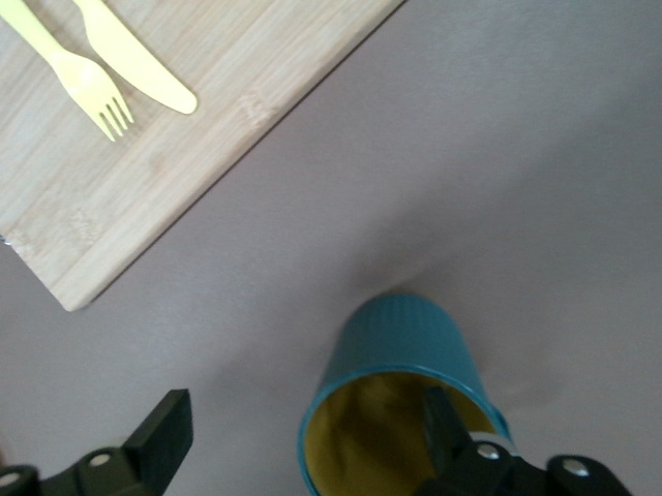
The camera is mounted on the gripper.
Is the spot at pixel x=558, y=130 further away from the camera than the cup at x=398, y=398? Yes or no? No.
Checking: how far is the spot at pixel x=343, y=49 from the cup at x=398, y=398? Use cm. 19.9
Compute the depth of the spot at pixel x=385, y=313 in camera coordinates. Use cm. 20.7
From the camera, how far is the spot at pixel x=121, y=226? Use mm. 247
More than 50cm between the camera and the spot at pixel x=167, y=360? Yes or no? No.
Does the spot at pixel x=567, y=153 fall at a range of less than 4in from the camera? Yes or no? No.
